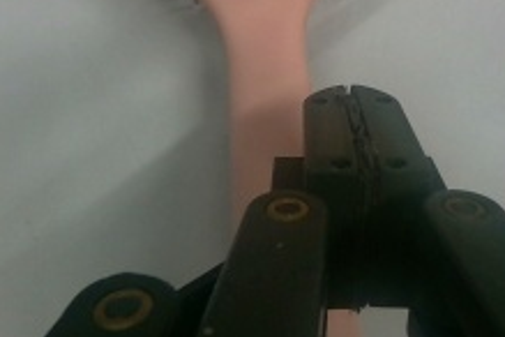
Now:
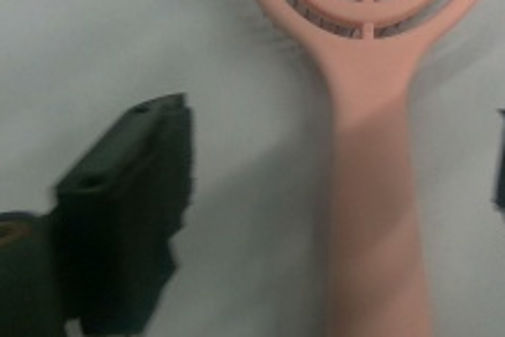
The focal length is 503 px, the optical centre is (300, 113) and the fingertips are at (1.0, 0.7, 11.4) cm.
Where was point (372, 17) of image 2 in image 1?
out of view
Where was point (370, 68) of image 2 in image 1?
[261, 4]
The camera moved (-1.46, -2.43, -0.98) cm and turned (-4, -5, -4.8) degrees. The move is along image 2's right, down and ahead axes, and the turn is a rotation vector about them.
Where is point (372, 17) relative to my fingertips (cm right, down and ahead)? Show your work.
Same point in image 1: out of view, so can't triangulate
Depth ≈ 13.4 cm
Right of the camera = (x - centre x) · depth / focal length = (372 - 300) · 13.4 / 503 = 1.9 cm
Down from the camera = (y - centre y) · depth / focal length = (17 - 113) · 13.4 / 503 = -2.6 cm
From the fingertips = (right, down, depth) - fingertips = (1.9, -2.6, 13.4) - (1.0, 0.7, 11.4) = (0.9, -3.3, 2.0) cm
Between the fingers? no
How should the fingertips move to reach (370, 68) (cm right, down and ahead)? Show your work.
Same point in image 1: (261, 4)
Lens distortion: small
With the camera's turn undone = (261, 4) rotated by (4, 5, 4.8) degrees = (316, -34)
Shift in y = -34 - 68 = -102 px
Pixels from centre = -34 - 113 = -147 px
Depth = (focal length · move down - pixels from centre · move ahead) / shift = (503 · (-2.43) - (-147) · (-0.98)) / (-102) = (-1222.29 - 144.06) / (-102) = -1366.35 / (-102) = 13.4 cm
Right of the camera = (x - centre x) · depth / focal length = (370 - 300) · 13.4 / 503 = 1.9 cm
Down from the camera = (y - centre y) · depth / focal length = (68 - 113) · 13.4 / 503 = -1.2 cm
From the fingertips = (right, down, depth) - fingertips = (1.9, -1.2, 13.4) - (1.0, 0.7, 11.4) = (0.9, -1.9, 2.0) cm
Between the fingers? no
